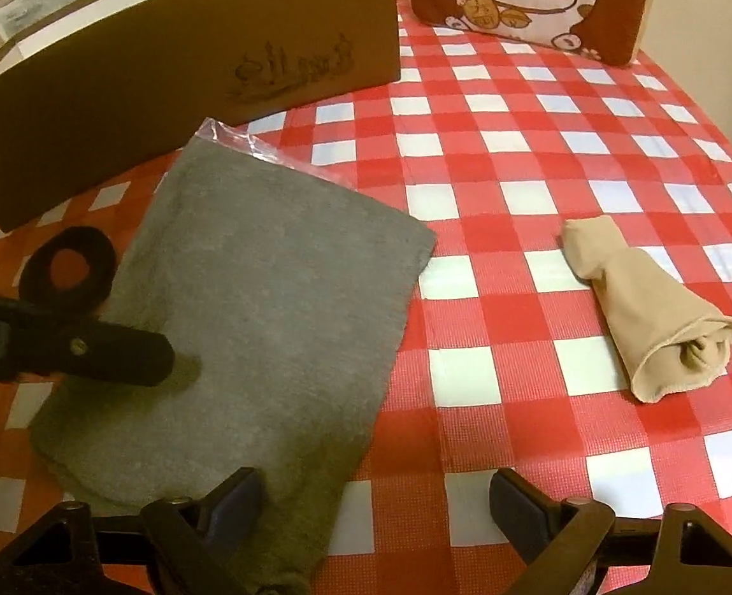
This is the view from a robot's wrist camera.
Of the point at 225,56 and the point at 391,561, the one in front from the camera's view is the point at 391,561.
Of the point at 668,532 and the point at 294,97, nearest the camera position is the point at 668,532.
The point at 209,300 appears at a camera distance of 0.194 m.
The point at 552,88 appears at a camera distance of 0.336 m.
